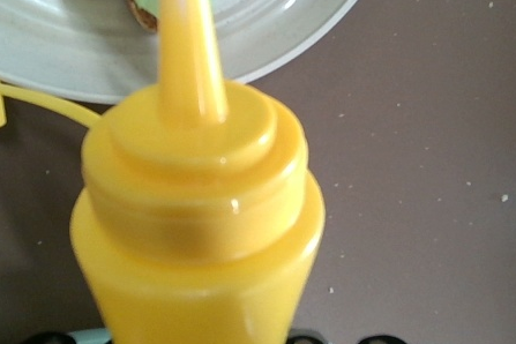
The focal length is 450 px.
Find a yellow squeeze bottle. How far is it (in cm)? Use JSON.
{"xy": [199, 215], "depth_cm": 6.9}
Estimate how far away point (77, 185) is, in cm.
17.0
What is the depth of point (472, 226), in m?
0.272
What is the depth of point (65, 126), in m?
0.162
